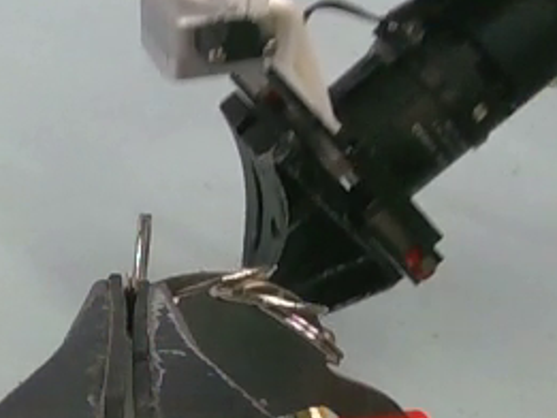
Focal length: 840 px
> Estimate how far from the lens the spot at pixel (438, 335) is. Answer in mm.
504
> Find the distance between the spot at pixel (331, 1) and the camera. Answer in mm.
783
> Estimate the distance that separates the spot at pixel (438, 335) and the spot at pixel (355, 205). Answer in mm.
189
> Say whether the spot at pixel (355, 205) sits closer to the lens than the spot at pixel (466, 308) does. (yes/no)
Yes.
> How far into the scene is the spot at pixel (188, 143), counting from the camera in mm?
627
